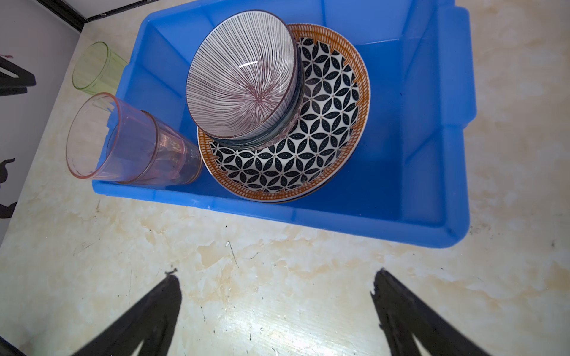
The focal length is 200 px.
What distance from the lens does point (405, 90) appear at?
0.23 metres

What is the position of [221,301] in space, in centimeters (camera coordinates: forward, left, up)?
(25.6, 7.1, -15.9)

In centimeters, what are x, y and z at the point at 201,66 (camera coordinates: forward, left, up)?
(20.4, 7.7, 9.8)

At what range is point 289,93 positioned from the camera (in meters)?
0.16

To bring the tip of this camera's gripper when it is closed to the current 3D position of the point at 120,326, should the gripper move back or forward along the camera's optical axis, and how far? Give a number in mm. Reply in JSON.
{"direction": "back", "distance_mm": 30}

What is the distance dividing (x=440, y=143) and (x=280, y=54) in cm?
15.1

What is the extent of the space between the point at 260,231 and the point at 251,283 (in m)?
0.06

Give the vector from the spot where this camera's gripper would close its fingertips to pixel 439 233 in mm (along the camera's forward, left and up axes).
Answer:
(28, -101, 13)

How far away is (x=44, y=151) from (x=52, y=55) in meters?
0.27

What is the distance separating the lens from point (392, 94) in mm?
242

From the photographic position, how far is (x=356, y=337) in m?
0.20

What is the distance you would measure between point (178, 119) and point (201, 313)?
0.28 meters

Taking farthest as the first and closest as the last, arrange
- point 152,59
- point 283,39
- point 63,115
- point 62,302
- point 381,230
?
1. point 63,115
2. point 62,302
3. point 152,59
4. point 283,39
5. point 381,230

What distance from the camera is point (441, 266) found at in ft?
0.64

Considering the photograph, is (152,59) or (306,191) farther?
(152,59)

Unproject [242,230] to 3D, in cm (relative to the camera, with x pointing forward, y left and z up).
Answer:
(26.9, 4.6, -7.7)

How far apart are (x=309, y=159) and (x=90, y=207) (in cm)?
42.5

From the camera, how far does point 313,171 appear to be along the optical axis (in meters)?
0.21

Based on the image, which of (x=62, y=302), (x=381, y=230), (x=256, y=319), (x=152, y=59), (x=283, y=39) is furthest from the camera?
(x=62, y=302)

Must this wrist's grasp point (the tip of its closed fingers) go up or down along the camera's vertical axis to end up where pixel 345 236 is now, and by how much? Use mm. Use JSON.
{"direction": "down", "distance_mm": 21}

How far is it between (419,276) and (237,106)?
0.819 feet

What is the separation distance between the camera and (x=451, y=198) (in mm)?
125

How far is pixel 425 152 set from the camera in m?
0.16

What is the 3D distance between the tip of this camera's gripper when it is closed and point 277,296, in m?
0.17

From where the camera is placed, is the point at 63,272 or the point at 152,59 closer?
the point at 152,59

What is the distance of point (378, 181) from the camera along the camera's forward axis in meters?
0.23

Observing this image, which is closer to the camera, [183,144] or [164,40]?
[183,144]
